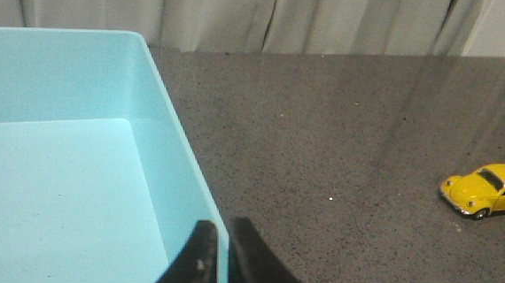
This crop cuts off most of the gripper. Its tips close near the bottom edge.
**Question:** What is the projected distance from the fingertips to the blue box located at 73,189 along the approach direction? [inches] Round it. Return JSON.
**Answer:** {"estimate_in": 10}

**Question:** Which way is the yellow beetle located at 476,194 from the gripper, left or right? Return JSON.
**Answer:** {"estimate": "right"}

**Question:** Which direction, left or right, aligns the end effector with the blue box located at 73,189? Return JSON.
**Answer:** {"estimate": "left"}

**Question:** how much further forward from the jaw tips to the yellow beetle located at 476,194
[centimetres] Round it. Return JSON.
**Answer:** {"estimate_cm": 30}

